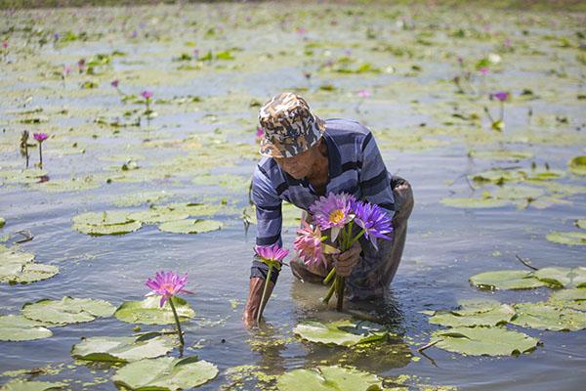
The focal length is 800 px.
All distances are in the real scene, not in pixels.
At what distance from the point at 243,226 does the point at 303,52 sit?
27.9 ft

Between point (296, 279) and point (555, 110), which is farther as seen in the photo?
point (555, 110)

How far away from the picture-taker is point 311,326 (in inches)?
127

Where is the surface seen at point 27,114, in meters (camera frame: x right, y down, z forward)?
(-2.49, -0.76, 7.49)

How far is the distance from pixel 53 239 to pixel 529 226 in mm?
2798

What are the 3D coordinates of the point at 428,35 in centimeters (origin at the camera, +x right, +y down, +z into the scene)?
(259, -306, 1531)

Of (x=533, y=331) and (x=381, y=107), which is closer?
(x=533, y=331)

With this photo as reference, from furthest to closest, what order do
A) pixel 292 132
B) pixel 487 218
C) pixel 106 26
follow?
pixel 106 26
pixel 487 218
pixel 292 132

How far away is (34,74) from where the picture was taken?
9.56 meters

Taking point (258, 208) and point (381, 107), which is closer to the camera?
point (258, 208)

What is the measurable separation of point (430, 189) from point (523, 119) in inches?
111

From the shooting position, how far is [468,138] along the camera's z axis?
281 inches

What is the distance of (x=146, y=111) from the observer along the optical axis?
7.61 metres

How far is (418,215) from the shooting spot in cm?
509

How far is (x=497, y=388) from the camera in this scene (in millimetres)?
2812

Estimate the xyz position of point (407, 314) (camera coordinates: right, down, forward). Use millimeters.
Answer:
(515, 533, 3586)

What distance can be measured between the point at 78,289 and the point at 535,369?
81.6 inches

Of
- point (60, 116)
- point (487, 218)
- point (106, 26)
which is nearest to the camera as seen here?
point (487, 218)

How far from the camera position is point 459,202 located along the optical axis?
17.1 ft

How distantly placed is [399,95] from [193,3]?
642 inches

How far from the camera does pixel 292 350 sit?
10.4 ft

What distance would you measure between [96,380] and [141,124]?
4846 millimetres

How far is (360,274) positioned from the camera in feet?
12.2
